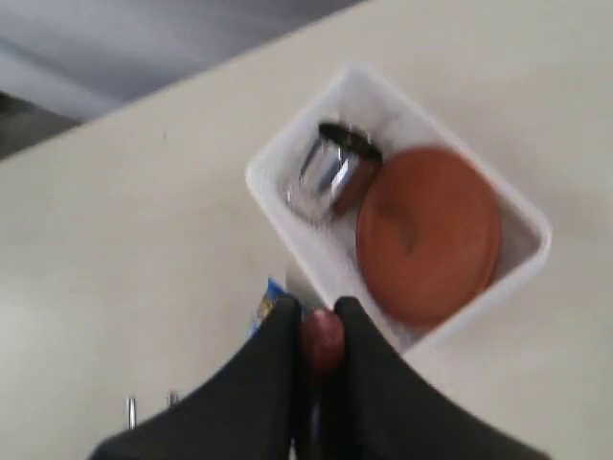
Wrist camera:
Q: I'd like to know which is nearer the camera: pixel [67, 22] or the dark red spoon located at [324, 340].
A: The dark red spoon located at [324, 340]
Q: In this picture, how far from the camera is pixel [192, 350] in m?
A: 0.528 m
Q: Of pixel [390, 72] and pixel [34, 252], is the latter farther from the camera?
A: Yes
Q: camera to pixel [123, 61] distance pls
Report lengths in m.
A: 0.923 m
Q: For this image, determine the depth of pixel [597, 77]. Report lengths in m.
A: 0.366 m
Q: depth of pixel [277, 17]
Report lengths in m.
A: 0.781 m
Q: Give the 3D distance separating pixel [390, 72] and the dark red spoon located at [324, 340]. Report lengths in m.
A: 0.419 m
